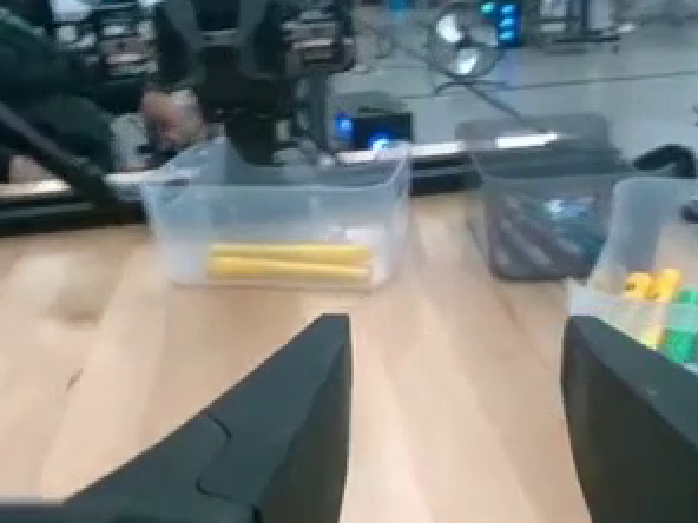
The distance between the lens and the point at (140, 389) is 43.0 centimeters.
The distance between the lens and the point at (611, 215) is 54.4 centimeters.
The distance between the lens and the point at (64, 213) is 69.9 centimeters.
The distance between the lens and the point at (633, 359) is 8.9 centimeters.
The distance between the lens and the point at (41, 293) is 55.2 centimeters.
